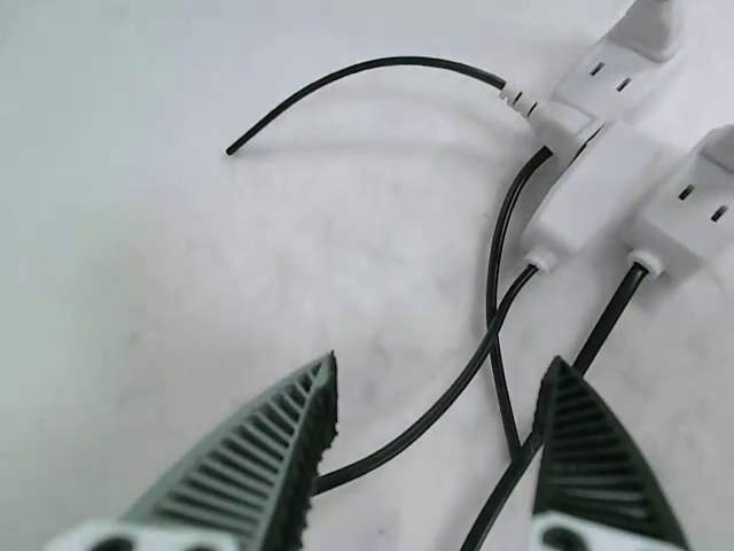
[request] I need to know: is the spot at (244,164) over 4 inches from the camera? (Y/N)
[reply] Y
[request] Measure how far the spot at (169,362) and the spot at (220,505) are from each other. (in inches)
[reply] 4.2 inches
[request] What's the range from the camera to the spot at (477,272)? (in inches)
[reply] 6.8 inches
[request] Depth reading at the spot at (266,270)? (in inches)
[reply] 7.2 inches
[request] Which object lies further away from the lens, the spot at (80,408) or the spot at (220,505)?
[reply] the spot at (80,408)
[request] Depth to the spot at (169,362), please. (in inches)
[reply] 7.0 inches
